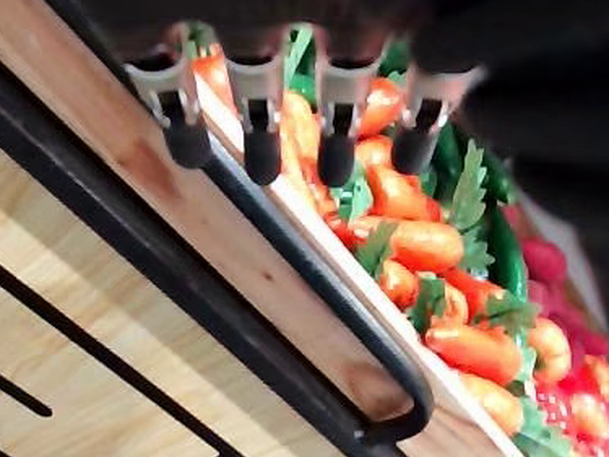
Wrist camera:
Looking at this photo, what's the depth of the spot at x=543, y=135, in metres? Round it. 0.06 m
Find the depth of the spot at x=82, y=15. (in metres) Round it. 0.17 m
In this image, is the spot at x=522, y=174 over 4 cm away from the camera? yep
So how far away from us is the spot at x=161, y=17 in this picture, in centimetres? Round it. 7 cm
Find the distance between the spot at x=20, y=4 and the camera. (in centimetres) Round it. 18 cm
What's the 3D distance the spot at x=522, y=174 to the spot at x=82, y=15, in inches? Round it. 6 in
